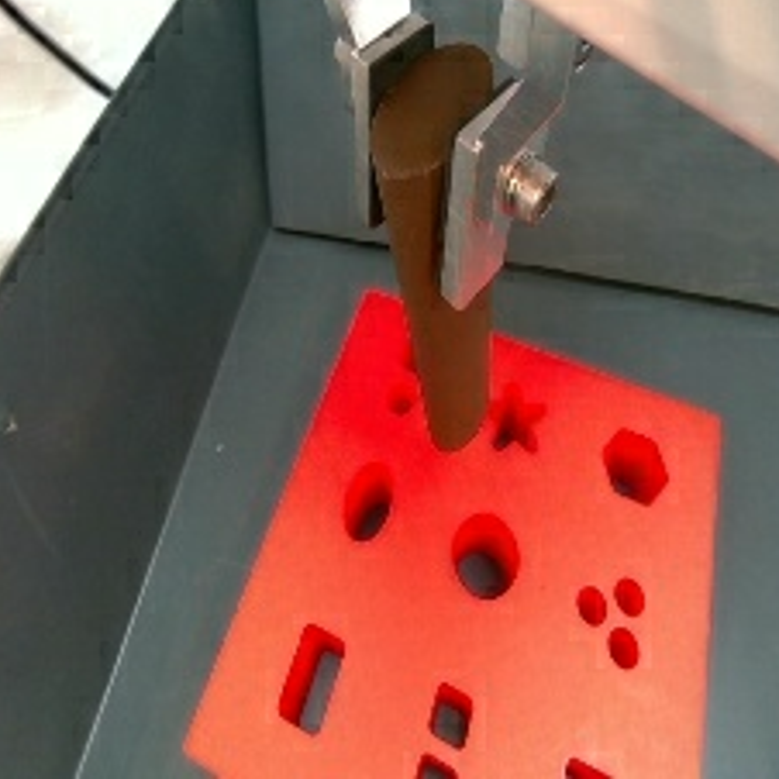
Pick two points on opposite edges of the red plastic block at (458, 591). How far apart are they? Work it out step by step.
Actual span ≈ 22.7 cm
Edge pixels: (275, 528), (705, 676)
Apparent span = √((705 - 275)² + (676 - 528)²) = 455 px
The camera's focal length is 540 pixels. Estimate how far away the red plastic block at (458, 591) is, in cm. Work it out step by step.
Distance from the camera = focal length × actual span / apparent span = 540 × 22.7 / 455 = 26.9 cm
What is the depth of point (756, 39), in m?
0.060
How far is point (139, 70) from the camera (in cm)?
34.7
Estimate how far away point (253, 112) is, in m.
0.454
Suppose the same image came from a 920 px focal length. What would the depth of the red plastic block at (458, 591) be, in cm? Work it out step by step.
Distance from the camera = focal length × actual span / apparent span = 920 × 22.7 / 455 = 45.9 cm
